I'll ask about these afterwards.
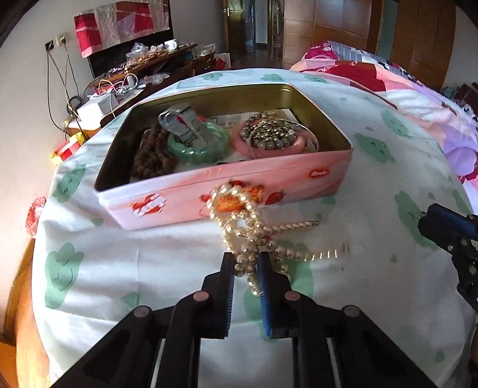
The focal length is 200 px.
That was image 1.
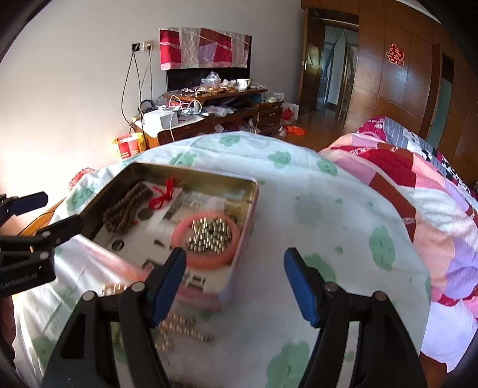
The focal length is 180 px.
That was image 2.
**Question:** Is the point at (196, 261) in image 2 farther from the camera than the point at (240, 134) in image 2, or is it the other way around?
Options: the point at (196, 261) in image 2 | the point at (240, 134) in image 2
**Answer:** the point at (240, 134) in image 2

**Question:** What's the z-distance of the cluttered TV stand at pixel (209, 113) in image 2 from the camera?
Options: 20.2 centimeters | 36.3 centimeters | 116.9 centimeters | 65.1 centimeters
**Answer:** 116.9 centimeters

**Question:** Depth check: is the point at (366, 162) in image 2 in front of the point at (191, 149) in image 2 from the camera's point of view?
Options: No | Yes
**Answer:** No

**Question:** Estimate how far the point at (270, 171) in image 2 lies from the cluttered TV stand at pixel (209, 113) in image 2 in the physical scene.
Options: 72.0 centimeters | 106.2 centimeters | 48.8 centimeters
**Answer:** 106.2 centimeters

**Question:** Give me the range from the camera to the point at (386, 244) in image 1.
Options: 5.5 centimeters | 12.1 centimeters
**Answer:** 12.1 centimeters

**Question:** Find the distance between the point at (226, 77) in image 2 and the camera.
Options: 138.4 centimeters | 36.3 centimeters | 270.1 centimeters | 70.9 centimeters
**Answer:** 138.4 centimeters

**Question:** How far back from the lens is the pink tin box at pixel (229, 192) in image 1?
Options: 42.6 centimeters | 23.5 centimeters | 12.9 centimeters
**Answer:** 12.9 centimeters

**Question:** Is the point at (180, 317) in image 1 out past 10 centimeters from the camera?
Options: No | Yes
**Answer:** No

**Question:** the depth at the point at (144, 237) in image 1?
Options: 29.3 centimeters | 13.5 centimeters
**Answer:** 13.5 centimeters

